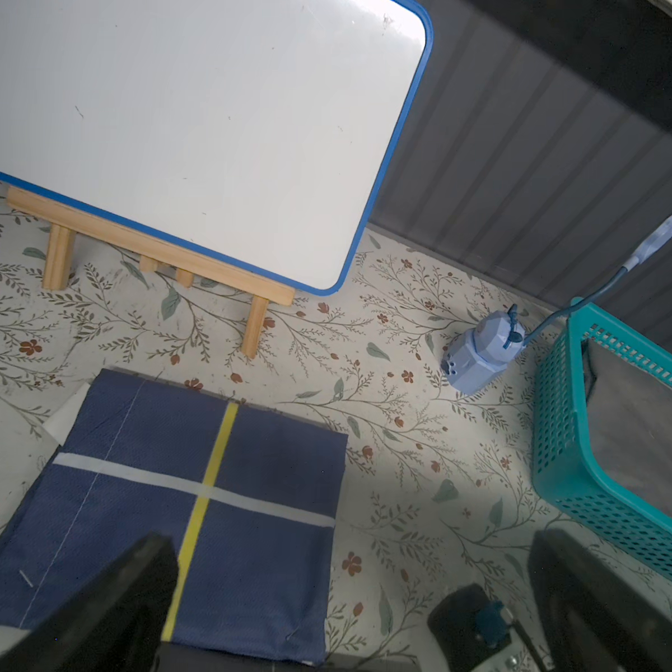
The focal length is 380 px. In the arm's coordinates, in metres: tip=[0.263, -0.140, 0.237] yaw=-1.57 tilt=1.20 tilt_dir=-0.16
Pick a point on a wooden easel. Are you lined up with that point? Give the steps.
Wooden easel: at (71, 222)
Where the gripper would land if lowered vertically: (223, 626)
Offset right in the image ≈ -0.178 m
Offset up in the image ≈ 0.233 m
Image right, in the arm's axes = (cos(yaw), sin(yaw)) = (cos(-1.57), sin(-1.57)) = (0.001, -1.000)
Image up, in the arm's axes = (-sin(yaw), cos(yaw)) = (1.000, 0.001)
Move = offset right · image right + offset up · image up = -0.178 · (0.001, -1.000) + 0.233 · (1.000, 0.001) = (0.233, 0.178) m
New position = tip + move = (0.263, -0.140) + (0.233, 0.178) = (0.496, 0.038) m
Length of the move = √(0.233² + 0.178²) = 0.293 m
Lined up (within 0.02 m)? 0.293 ≥ 0.02, so no
